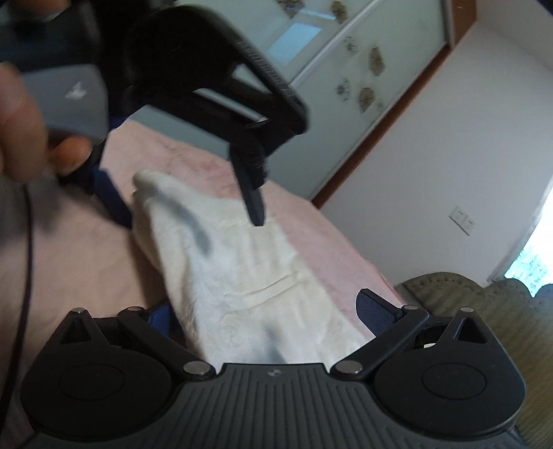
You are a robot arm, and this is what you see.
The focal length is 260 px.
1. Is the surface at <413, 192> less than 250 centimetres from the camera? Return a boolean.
true
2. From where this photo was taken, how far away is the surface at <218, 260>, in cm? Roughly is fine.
18
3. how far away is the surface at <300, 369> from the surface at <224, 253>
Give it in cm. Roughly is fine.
14
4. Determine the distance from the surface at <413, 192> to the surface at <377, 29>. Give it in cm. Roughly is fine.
93
